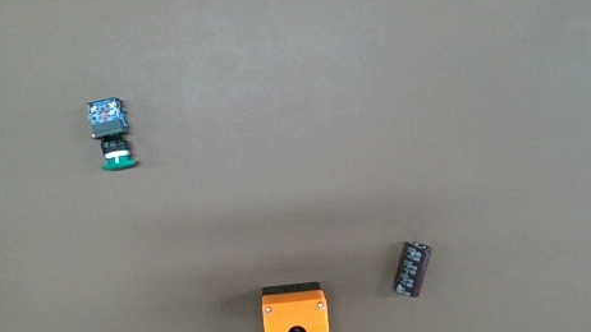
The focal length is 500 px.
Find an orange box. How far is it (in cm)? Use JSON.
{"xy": [293, 309], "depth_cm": 55.4}
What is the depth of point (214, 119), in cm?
58.2
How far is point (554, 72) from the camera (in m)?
0.578
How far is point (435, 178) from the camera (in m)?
0.594
